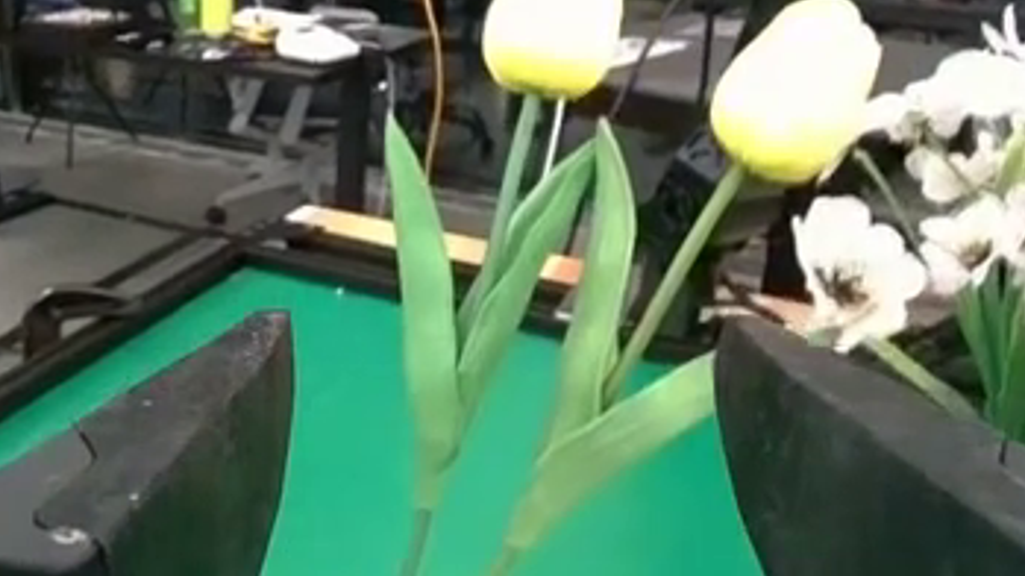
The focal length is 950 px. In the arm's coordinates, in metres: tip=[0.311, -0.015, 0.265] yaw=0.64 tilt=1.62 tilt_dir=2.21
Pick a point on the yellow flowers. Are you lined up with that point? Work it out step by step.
Yellow flowers: pixel (556, 13)
Spot straight below the gripper: below the picture
Offset right in the picture ≈ 0.022 m
Offset up in the picture ≈ 0.149 m
Picture right, in the arm's axes = (cos(yaw), sin(yaw)) = (cos(0.64), sin(0.64)) = (0.802, 0.597)
Picture up, in the arm's axes = (-sin(yaw), cos(yaw)) = (-0.597, 0.802)
Move = offset right * picture right + offset up * picture up = 0.022 * (0.802, 0.597) + 0.149 * (-0.597, 0.802) = (-0.071, 0.133) m
Target = tip + move = (0.311, -0.015) + (-0.071, 0.133) = (0.240, 0.118) m
Length of the move = sqrt((-0.071)^2 + 0.133^2) = 0.151 m
Lined up (within 0.02 m)? 0.151 >= 0.02, so no
